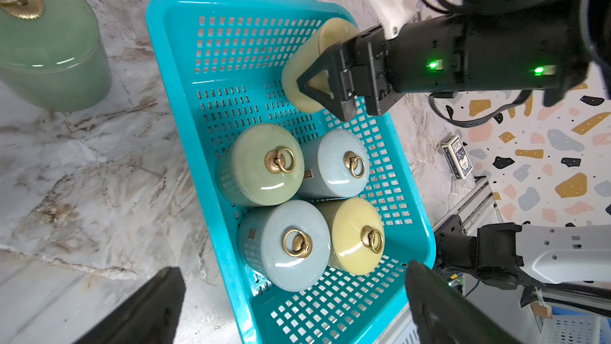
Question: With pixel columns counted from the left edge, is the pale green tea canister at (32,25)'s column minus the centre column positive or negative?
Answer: negative

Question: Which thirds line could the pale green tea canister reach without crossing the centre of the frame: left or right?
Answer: left

